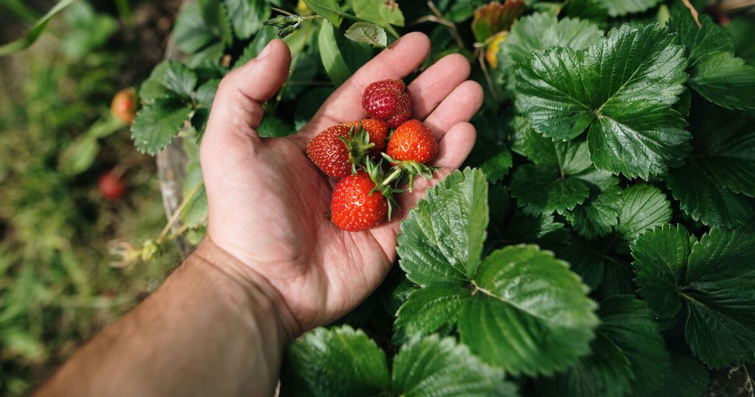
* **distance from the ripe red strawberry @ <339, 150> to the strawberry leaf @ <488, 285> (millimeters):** 116
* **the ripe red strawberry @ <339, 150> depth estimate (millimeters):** 335
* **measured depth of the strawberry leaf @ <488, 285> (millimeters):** 298
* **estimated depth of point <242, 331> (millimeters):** 293
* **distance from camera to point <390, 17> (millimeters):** 382
